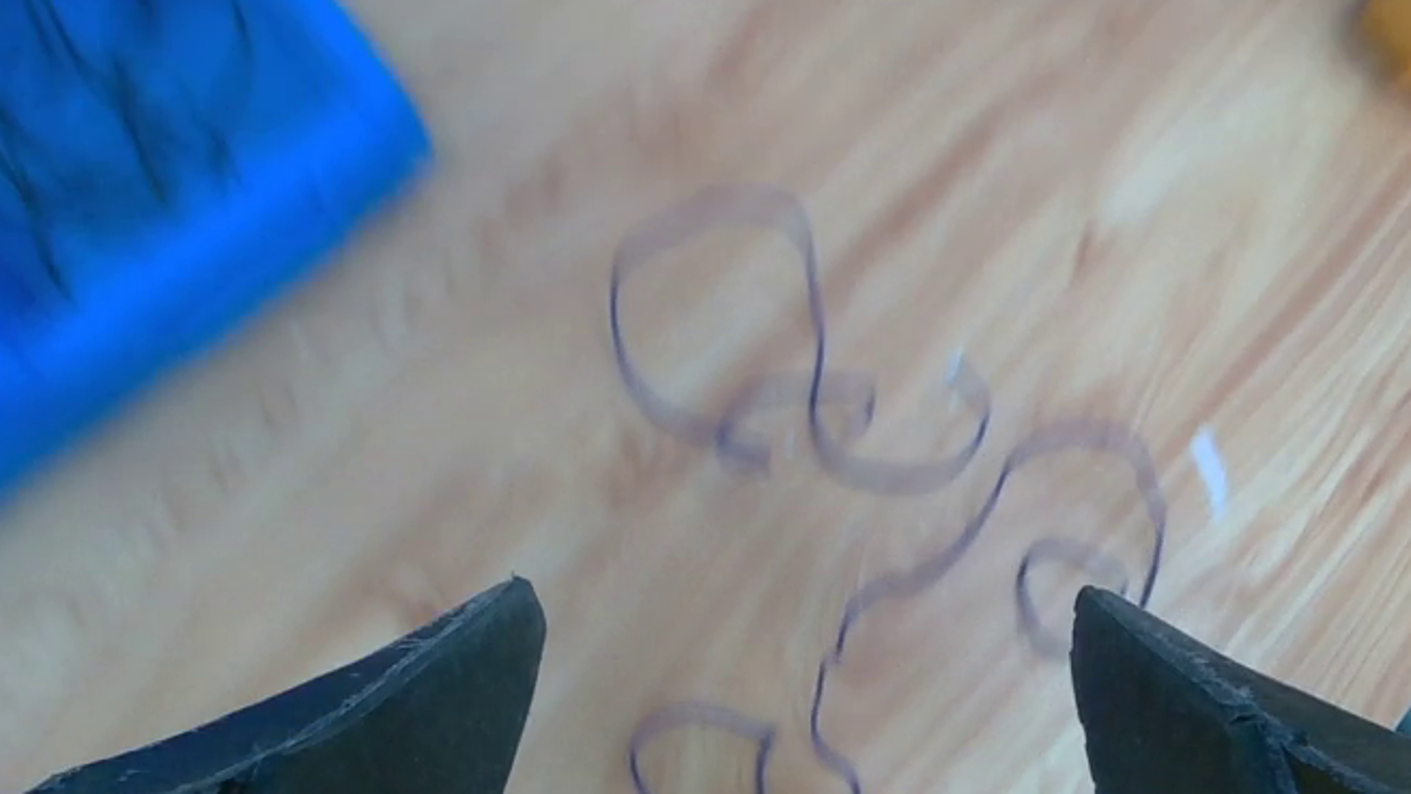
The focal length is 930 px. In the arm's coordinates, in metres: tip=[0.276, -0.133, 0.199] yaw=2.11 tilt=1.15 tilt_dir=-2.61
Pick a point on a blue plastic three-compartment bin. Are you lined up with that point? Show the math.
Blue plastic three-compartment bin: pixel (151, 123)
Going straight down, the gripper lands at: (789, 683)
Error right in the picture: about -0.247 m
Error up in the picture: about 0.204 m
Picture right, in the arm's axes = (cos(yaw), sin(yaw)) = (cos(2.11), sin(2.11)) = (-0.513, 0.858)
Picture up, in the arm's axes = (-sin(yaw), cos(yaw)) = (-0.858, -0.513)
Move = error right * picture right + error up * picture up = -0.247 * (-0.513, 0.858) + 0.204 * (-0.858, -0.513) = (-0.048, -0.317) m
New position = tip + move = (0.276, -0.133) + (-0.048, -0.317) = (0.228, -0.450) m
Distance to move = sqrt((-0.048)^2 + (-0.317)^2) = 0.321 m
Lined up (within 0.02 m)? 0.321 >= 0.02, so no
